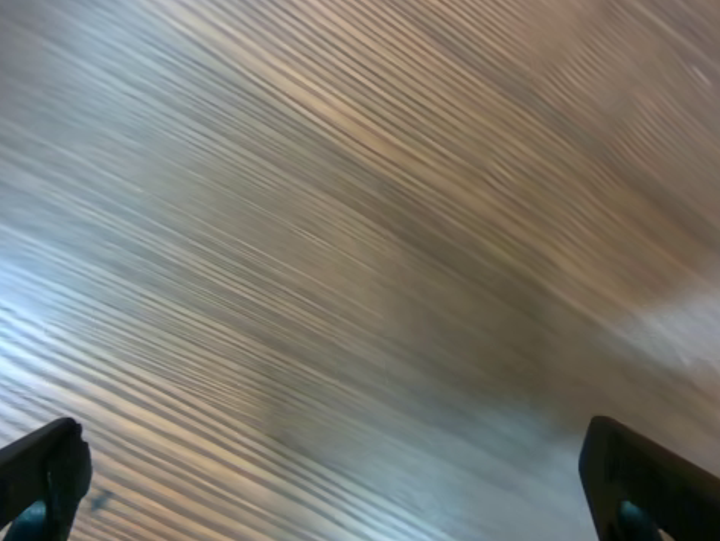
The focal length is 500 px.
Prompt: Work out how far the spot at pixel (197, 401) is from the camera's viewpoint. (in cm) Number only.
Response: 20.4

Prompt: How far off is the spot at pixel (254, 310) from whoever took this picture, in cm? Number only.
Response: 19.8

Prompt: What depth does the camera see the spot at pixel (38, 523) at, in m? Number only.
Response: 0.080

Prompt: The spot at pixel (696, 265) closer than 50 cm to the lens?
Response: Yes

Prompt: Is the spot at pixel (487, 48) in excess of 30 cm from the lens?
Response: No

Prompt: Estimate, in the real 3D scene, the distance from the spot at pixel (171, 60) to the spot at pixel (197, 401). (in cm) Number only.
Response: 13.4

